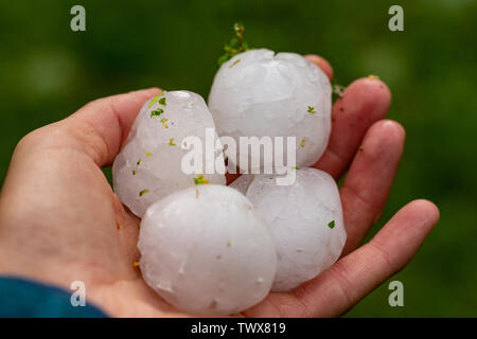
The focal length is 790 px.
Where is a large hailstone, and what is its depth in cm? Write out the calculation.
Location: (207, 250)
Edge pixels: (143, 217), (270, 284)
Size in the image = sqrt((270 - 143)^2 + (284 - 217)^2) = 144 px
Real size: about 4.0 cm
Distance = focal length * real size / size in the image = 790 * 4.0 / 144 = 21.9 cm
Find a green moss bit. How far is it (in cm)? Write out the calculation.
Location: (234, 45)
Edge pixels: (219, 65), (244, 28)
Size in the image = sqrt((244 - 219)^2 + (65 - 28)^2) = 45 px
Real size: about 1.6 cm
Distance = focal length * real size / size in the image = 790 * 1.6 / 45 = 28.1 cm
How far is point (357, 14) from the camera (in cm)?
36.0
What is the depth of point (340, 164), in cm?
28.7
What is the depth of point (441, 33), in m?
0.35
